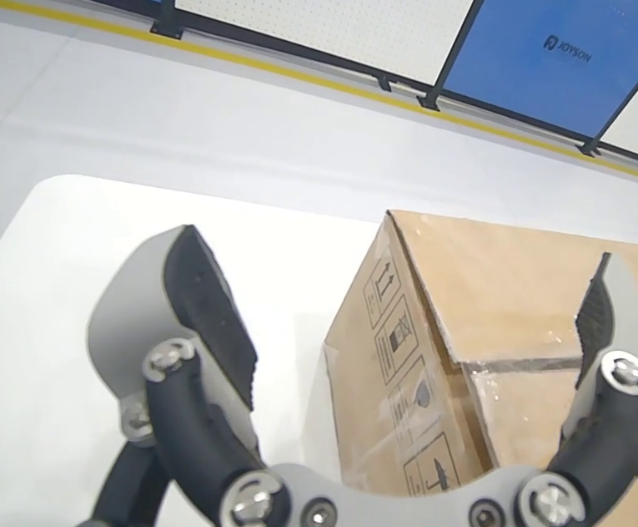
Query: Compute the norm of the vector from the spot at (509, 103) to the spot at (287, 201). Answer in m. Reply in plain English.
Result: I get 1.88 meters.
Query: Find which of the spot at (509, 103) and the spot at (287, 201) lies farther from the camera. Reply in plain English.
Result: That would be the spot at (509, 103).
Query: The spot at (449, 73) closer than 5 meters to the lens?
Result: yes
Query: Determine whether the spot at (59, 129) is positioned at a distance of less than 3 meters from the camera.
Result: yes
